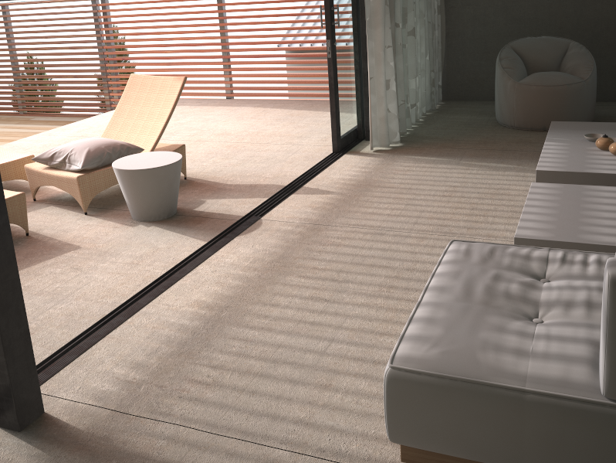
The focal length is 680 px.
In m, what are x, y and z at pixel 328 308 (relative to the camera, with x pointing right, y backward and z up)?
(0.10, -3.28, -0.36)

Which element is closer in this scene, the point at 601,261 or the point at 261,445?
the point at 261,445

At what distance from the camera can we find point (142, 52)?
9380mm

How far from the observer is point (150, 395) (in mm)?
2707

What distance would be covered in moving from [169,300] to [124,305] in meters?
0.23

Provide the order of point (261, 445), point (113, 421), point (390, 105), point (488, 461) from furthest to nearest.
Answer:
1. point (390, 105)
2. point (113, 421)
3. point (261, 445)
4. point (488, 461)

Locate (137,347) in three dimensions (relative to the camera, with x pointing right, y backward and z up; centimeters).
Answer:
(-75, -305, -50)

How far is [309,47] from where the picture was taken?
842 cm

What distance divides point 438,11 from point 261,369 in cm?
574

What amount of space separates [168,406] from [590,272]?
163cm

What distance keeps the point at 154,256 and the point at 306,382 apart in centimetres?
168

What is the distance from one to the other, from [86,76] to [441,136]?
5.97 metres

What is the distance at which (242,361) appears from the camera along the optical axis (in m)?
2.89

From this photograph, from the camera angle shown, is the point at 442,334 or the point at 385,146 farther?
the point at 385,146

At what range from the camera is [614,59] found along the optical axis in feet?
23.2

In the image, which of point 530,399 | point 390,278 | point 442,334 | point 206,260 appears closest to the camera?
point 530,399

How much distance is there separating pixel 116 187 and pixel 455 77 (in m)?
4.24

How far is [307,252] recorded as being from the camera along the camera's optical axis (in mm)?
3920

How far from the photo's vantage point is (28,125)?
9846 mm

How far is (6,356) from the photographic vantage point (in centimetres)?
244

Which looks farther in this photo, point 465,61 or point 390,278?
point 465,61

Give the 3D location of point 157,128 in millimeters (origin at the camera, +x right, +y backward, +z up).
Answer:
(-1179, -5295, 804)

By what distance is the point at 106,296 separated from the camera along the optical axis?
3599 millimetres
